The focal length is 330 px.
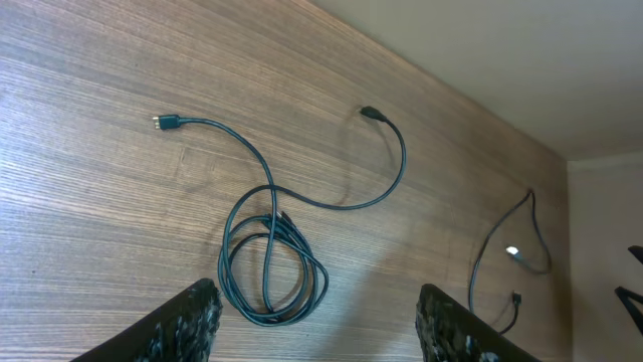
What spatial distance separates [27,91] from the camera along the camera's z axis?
1.025ft

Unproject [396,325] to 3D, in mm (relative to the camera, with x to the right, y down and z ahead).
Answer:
(116, 225, 509)

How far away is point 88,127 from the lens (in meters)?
0.334

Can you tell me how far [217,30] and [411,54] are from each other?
1.141 feet

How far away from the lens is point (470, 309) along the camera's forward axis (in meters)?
0.606

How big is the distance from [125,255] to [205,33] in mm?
282

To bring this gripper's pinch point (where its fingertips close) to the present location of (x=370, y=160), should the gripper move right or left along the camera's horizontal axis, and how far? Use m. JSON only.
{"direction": "right", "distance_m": 0.078}

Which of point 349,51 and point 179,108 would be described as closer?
point 179,108

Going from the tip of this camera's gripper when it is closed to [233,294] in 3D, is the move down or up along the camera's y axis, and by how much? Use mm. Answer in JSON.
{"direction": "down", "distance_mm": 97}

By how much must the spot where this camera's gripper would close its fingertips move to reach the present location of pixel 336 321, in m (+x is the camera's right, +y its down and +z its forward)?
(0.020, 0.161, 0.359)

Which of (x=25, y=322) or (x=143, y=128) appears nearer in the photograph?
(x=25, y=322)

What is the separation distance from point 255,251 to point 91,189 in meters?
0.188

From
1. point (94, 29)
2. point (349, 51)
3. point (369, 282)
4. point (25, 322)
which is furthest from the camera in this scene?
point (349, 51)

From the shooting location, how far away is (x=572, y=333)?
79.1 centimetres

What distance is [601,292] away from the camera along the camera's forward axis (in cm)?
76.9

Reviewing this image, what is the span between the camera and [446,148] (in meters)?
0.632

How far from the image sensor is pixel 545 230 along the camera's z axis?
0.788 meters

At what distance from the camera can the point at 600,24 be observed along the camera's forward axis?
0.460m

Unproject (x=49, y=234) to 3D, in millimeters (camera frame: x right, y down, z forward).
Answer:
(-259, 50, 306)

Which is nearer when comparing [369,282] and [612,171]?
[369,282]

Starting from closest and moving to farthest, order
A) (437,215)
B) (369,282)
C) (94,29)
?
(94,29) → (369,282) → (437,215)

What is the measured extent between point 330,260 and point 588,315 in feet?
2.411

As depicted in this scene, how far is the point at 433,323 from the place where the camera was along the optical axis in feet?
0.276

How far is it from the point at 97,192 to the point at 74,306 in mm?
111

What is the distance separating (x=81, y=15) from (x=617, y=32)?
697mm

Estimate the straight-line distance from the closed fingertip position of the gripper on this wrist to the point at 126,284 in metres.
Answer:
0.319

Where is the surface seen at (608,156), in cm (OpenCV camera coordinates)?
(73.4, -6.6, 82.6)
